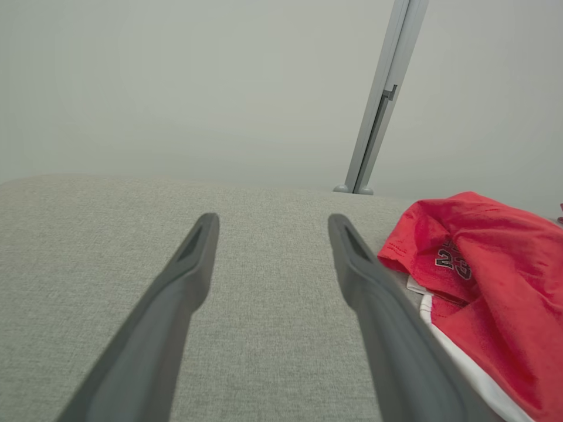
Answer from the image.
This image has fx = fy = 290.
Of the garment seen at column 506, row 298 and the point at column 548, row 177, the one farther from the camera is the point at column 548, row 177.
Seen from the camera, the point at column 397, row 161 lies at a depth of 72.9 centimetres.
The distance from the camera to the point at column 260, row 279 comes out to 26.5 centimetres.
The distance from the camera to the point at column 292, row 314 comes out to 23.7 centimetres.
